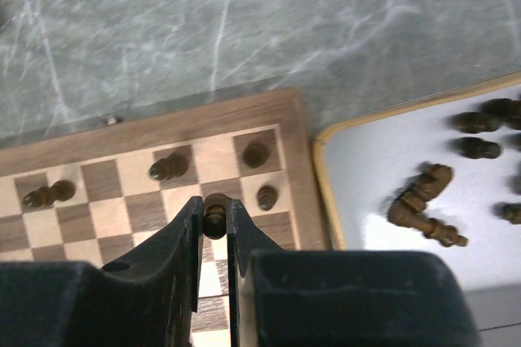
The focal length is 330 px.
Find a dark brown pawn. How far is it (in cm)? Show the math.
Location: (476, 148)
Edge pixels: (457, 148), (500, 148)
Size in pixels = 500 − 457 = 43 px
Physical size ≈ 2.9 cm
Distance from the camera = focal length × physical size ÷ size in pixels = 330 × 2.9 ÷ 43 = 22.3 cm
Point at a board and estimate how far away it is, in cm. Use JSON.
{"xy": [375, 150], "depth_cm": 24.7}
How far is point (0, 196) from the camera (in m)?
0.272
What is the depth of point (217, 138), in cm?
24.0
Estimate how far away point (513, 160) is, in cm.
23.5
